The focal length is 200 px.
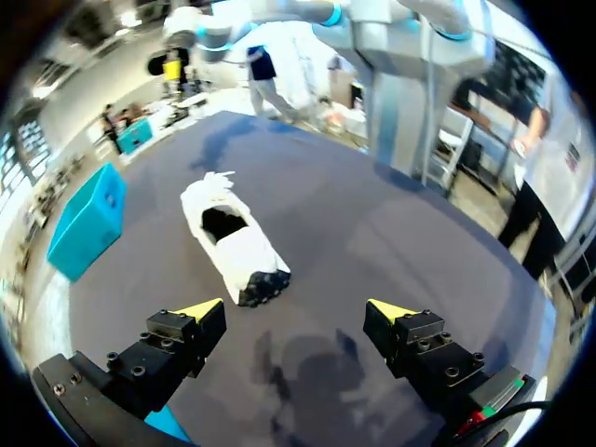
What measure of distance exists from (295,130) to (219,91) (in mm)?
5119

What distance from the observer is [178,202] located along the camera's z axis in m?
0.426

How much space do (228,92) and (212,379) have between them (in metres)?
5.310

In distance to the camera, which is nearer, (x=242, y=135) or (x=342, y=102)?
(x=242, y=135)

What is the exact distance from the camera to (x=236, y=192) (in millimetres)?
417

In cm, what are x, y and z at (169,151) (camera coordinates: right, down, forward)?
(-54.9, -33.3, 67.5)

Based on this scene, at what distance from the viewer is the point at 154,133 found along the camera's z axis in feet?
3.711

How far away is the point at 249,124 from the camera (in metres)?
0.691

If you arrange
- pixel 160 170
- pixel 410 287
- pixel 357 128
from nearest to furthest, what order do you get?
pixel 410 287
pixel 160 170
pixel 357 128

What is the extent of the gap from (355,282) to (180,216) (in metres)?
0.384

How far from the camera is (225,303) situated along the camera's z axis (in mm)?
261

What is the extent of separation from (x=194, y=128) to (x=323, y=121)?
177.0cm

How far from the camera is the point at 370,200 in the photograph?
1.178ft

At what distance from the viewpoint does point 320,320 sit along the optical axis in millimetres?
235

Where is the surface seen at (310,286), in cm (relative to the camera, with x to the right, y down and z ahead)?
(2.0, 8.1, 26.8)

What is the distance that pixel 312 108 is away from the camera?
2560mm

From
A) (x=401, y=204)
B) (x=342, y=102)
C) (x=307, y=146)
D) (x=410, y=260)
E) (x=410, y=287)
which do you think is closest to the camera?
(x=410, y=287)

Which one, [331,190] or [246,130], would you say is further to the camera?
[246,130]

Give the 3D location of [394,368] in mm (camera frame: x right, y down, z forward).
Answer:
(44, 62, 63)

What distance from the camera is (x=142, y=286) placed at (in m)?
0.284

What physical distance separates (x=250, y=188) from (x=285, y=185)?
7.7 centimetres

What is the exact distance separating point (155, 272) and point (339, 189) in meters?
0.402

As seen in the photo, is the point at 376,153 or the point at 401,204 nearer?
the point at 401,204
